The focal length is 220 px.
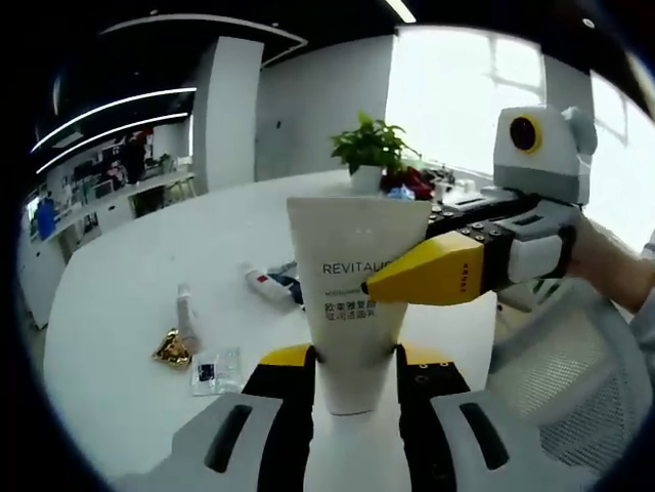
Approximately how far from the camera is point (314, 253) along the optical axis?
0.277 feet

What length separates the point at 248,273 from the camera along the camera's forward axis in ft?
1.033

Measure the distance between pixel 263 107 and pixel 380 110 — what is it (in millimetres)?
1970

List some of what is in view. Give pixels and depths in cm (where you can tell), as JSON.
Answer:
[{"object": "window", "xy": [481, 92]}, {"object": "tube", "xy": [353, 287], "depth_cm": 9.1}]

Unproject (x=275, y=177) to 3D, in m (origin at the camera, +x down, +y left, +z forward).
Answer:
(-1.162, 1.140, 3.082)

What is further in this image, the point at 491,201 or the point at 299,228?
the point at 491,201

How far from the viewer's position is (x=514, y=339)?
215 mm

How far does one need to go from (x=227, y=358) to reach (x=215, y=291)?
0.139 metres

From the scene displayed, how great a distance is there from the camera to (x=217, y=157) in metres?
2.066

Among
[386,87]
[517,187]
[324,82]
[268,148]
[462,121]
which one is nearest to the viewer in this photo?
[517,187]

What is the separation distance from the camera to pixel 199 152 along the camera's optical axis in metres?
1.980

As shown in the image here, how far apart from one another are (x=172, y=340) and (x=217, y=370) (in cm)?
9.0

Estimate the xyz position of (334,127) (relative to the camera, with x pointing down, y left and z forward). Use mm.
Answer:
(-1536, 189, 2343)

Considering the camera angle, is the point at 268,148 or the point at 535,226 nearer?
the point at 535,226

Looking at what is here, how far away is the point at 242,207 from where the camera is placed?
67.8 cm

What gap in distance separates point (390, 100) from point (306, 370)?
253.9 cm

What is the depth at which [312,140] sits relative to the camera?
255.1 cm

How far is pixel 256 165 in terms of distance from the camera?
3.146 meters
